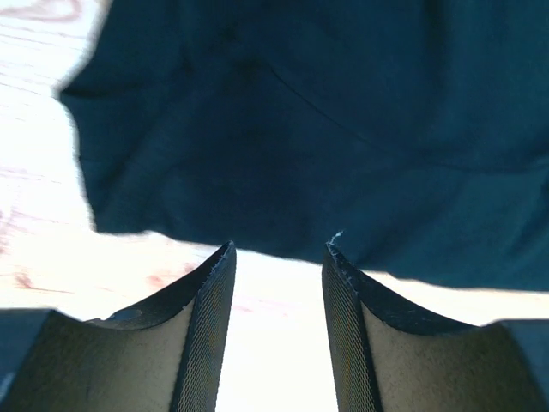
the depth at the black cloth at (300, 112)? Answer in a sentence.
The distance between the camera and the black cloth at (300, 112) comes out to 6.3 inches.
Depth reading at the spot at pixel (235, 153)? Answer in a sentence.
From the lens, the spot at pixel (235, 153) is about 6.3 inches away.
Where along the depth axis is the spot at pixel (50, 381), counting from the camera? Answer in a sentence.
In this image, the depth of the spot at pixel (50, 381) is roughly 1.4 inches.
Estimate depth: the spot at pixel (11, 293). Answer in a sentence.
From where the picture was taken, the spot at pixel (11, 293) is about 6.4 inches away.
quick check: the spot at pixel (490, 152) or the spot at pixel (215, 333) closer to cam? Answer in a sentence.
The nearer to the camera, of the spot at pixel (490, 152) and the spot at pixel (215, 333), is the spot at pixel (215, 333).
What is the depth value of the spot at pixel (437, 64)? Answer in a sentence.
The image puts the spot at pixel (437, 64) at a depth of 6.4 inches.
